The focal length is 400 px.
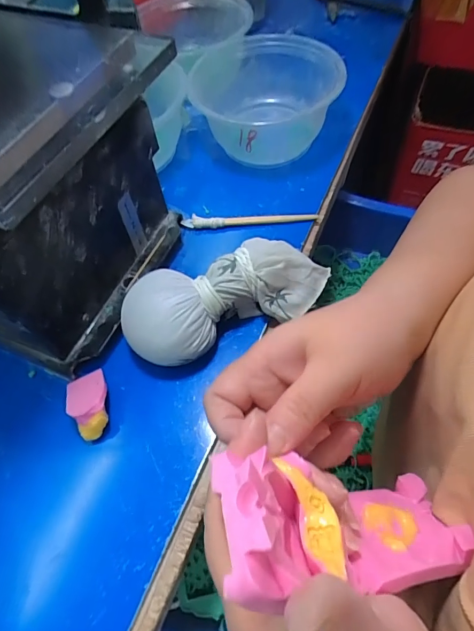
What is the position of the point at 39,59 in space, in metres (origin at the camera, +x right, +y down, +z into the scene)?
(-0.118, -0.153, 0.248)

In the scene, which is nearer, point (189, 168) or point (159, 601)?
point (159, 601)

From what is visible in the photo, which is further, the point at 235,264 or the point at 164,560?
the point at 235,264

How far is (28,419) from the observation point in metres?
0.272

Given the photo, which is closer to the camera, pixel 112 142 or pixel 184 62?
pixel 112 142

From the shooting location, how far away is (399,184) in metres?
0.629

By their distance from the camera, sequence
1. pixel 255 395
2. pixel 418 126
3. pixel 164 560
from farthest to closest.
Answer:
pixel 418 126, pixel 164 560, pixel 255 395

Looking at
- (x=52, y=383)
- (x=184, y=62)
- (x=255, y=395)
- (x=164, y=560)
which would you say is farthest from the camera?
(x=184, y=62)

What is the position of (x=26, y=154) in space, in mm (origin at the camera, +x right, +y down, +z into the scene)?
(-89, -68, 175)

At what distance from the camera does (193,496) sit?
0.240 metres

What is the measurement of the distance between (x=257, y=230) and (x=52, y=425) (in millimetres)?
216

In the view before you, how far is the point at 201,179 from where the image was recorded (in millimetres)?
389

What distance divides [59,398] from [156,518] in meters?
0.107

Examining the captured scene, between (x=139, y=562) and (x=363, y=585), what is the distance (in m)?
0.125

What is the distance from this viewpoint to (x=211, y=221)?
0.344 meters

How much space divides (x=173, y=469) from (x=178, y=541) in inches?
1.55

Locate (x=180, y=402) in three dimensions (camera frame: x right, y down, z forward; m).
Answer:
(-0.038, 0.058, 0.267)

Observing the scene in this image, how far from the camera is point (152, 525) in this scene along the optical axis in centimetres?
23.0

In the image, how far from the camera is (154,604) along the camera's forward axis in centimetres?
21.3

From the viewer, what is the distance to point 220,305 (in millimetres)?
272

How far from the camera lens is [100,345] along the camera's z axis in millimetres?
280

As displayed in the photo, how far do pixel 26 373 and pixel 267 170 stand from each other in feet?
0.881

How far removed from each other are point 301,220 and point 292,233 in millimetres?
13
